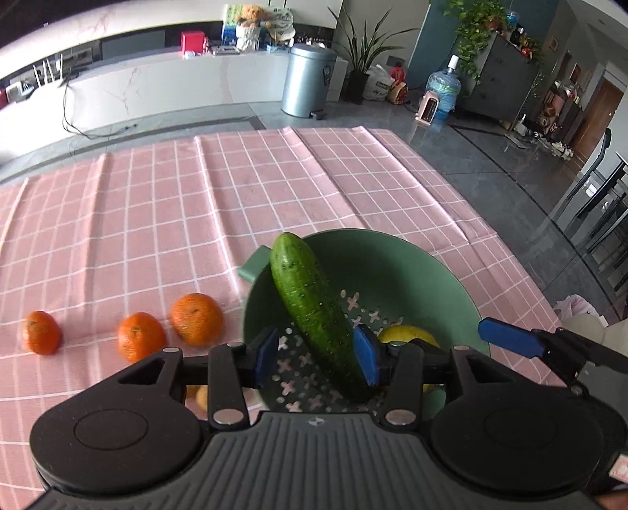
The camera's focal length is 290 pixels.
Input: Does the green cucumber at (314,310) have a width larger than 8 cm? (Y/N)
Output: N.
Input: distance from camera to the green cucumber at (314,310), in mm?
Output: Looks like 197 mm.
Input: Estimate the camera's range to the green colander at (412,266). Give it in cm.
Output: Estimated at 26.4 cm.
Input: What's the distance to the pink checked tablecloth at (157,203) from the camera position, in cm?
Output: About 33.5 cm.
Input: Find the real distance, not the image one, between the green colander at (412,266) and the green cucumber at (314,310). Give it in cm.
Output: Looks like 11.7 cm.
